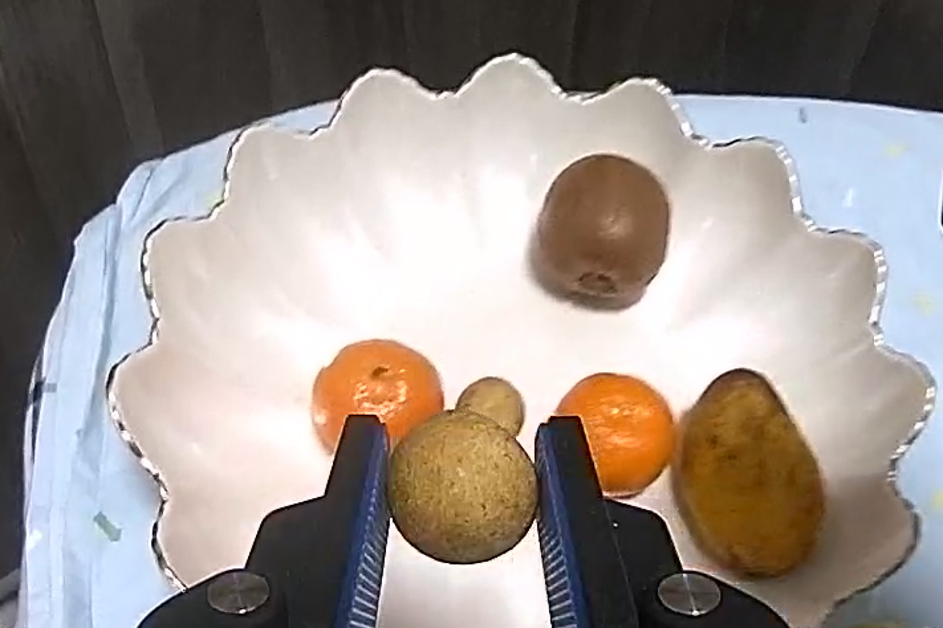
Suppose one were moved onto the camera's line of sight to the other, both keeping their distances. Which of the kiwi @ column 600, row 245 or the small tan round fruit @ column 459, row 472 would do the blocking? Format: JSON
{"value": "the small tan round fruit"}

Which of the small tan round fruit @ column 459, row 472 or the kiwi would be the wrong answer to 'which is smaller in real life?'
Format: JSON
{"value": "the kiwi"}

If you rescaled a life-size picture of the kiwi to the real size of the small tan round fruit @ column 459, row 472, would it get bigger? Format: JSON
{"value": "no"}

If the photo is revealed on screen with a downward wipe, which of the small tan round fruit @ column 459, row 472 or the kiwi shows up first? Format: JSON
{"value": "the kiwi"}

Moving the small tan round fruit @ column 459, row 472 and the kiwi only sideways so that one eclipses the other as seen from the camera, which gets eclipsed, the small tan round fruit @ column 459, row 472 or the kiwi? Format: JSON
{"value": "the kiwi"}

